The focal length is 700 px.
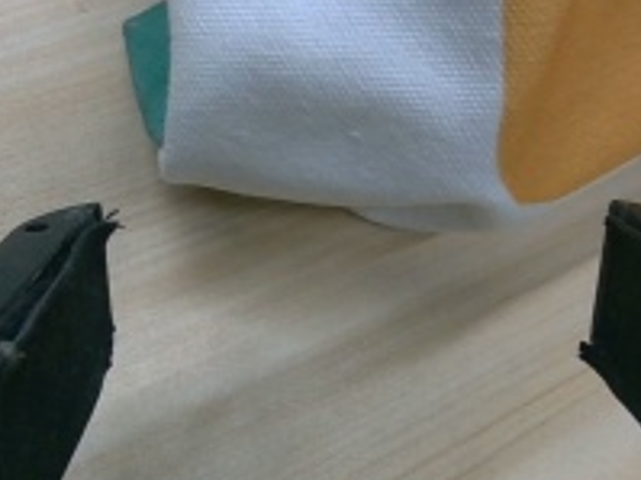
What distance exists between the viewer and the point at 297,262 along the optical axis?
15.1cm

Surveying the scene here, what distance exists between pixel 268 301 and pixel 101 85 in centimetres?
6.7

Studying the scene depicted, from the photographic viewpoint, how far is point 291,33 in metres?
0.107

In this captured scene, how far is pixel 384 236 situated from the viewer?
0.519ft

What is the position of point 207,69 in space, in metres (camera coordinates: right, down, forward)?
(-0.018, -0.028, 0.112)

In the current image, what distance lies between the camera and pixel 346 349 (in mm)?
144

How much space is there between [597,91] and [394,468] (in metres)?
0.079

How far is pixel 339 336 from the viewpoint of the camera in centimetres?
14.5

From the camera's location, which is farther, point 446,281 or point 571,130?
point 446,281

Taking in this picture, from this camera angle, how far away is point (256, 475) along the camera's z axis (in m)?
0.129

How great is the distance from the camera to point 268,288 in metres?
0.147

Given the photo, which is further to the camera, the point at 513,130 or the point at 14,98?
the point at 14,98

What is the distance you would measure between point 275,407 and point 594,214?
0.093 m

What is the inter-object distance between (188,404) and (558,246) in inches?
3.66

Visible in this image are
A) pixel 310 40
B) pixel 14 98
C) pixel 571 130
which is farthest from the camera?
pixel 14 98

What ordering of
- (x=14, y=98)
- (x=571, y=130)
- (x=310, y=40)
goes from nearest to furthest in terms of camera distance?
(x=310, y=40), (x=571, y=130), (x=14, y=98)

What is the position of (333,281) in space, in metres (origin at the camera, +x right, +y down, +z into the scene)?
(0.003, 0.009, 0.151)

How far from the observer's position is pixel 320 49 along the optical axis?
10.7 centimetres

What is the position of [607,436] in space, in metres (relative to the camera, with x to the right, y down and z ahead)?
(0.058, 0.040, 0.147)

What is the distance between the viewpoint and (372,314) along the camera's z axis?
0.149 meters

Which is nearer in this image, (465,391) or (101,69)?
(465,391)

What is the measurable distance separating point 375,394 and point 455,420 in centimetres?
1.7

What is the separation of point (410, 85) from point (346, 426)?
0.218ft
